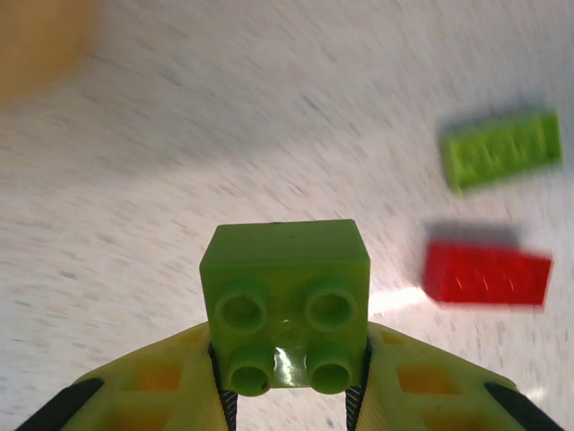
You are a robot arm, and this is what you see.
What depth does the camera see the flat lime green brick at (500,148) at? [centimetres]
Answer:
19.2
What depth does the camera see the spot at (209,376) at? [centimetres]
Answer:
6.5
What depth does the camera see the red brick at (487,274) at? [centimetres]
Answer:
18.9
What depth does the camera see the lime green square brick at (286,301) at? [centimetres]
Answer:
6.8
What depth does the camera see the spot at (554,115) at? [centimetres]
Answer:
18.8
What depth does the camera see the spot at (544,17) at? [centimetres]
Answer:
19.2
